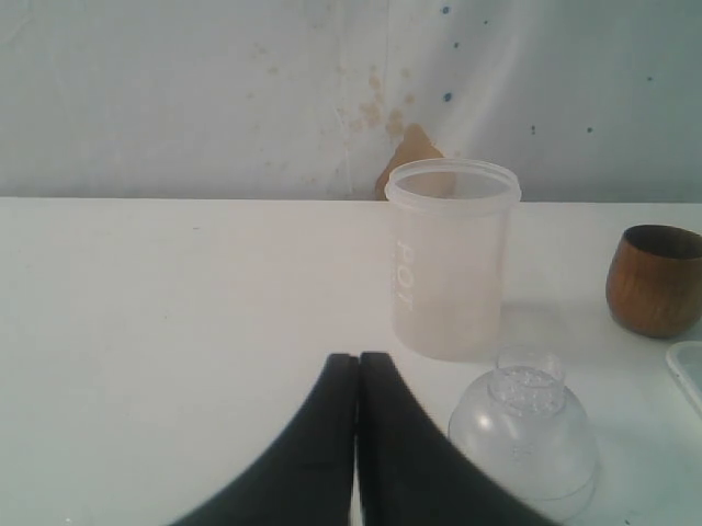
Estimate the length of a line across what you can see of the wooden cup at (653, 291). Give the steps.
Actual size: about 9.1 cm
Edges: (653, 225), (653, 338)
Size in the image = 338 - 225 = 113 px
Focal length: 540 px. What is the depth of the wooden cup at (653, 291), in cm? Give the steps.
Distance = focal length * actual size / size in the image = 540 * 9.1 / 113 = 43.5 cm
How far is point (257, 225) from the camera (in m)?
0.649
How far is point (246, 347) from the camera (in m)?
0.437
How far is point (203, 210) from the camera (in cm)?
69.2
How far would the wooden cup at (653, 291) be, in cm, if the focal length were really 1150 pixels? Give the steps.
Distance = focal length * actual size / size in the image = 1150 * 9.1 / 113 = 92.6 cm
